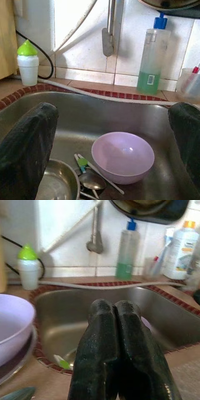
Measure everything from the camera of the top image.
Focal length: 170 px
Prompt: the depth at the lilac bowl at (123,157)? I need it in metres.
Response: 0.404

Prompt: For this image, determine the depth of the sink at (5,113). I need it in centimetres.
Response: 36.3

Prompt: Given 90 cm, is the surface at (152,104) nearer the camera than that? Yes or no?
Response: Yes

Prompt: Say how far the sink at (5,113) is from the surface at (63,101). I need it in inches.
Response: 5.9

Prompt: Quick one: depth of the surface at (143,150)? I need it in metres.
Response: 0.406

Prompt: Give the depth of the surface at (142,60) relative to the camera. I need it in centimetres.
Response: 46.5

